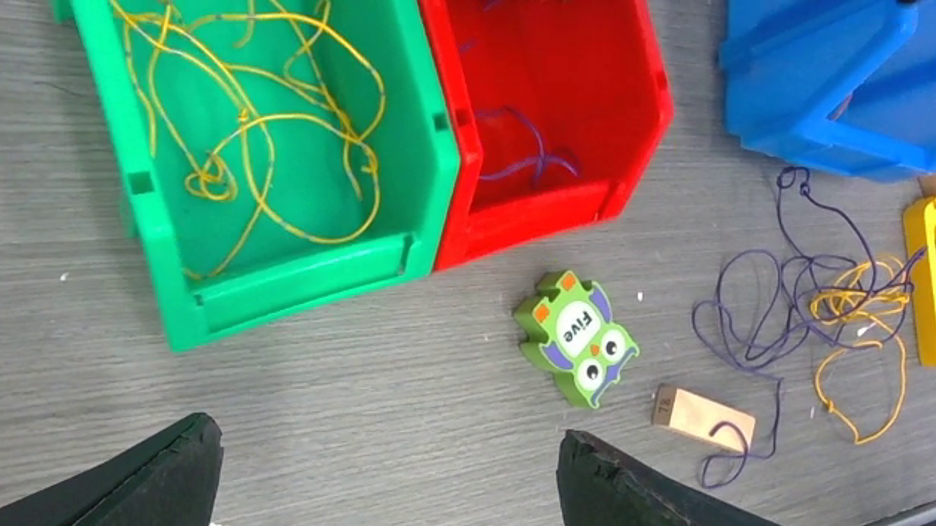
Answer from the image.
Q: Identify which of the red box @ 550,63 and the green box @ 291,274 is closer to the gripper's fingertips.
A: The green box.
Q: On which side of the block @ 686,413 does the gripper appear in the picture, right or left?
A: Left.
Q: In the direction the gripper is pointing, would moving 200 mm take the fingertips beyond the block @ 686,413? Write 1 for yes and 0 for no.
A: 1
